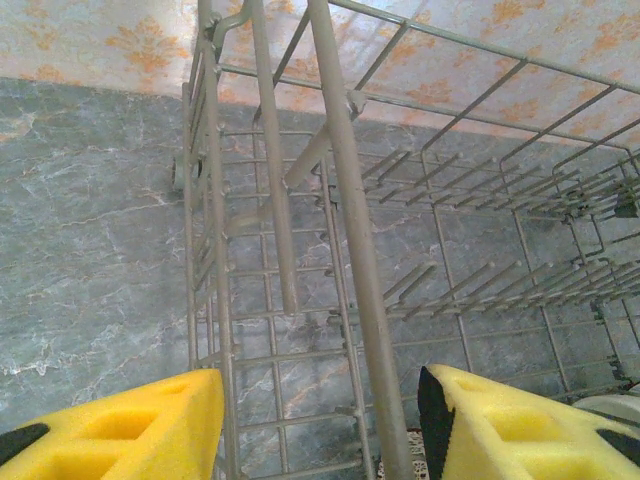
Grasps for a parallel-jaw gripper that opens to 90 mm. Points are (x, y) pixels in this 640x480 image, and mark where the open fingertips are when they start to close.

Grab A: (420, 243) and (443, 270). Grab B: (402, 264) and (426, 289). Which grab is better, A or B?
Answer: B

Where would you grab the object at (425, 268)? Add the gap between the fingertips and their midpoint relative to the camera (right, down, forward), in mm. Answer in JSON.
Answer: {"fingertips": [[395, 267], [421, 297]], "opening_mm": 37, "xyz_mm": [88, 39, 370]}

